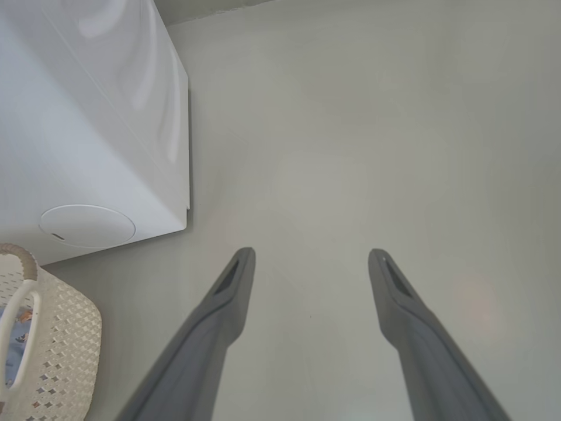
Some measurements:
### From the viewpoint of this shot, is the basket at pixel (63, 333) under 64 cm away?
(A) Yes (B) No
A

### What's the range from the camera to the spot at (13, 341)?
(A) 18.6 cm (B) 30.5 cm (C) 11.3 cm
B

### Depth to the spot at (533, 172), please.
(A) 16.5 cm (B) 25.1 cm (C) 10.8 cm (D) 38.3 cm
D

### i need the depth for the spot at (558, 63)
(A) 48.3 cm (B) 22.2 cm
A

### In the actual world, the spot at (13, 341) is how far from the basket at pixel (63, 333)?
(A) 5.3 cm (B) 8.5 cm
A

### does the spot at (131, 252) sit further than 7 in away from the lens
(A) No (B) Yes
B

